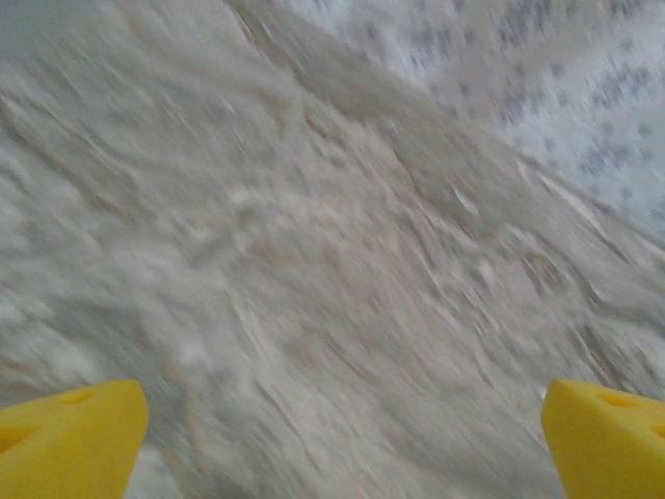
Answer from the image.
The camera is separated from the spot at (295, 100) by 33.3 cm.
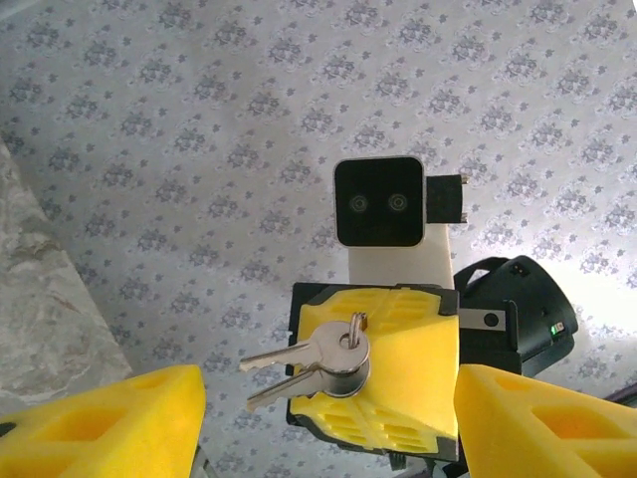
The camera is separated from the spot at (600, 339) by 63.5 cm.
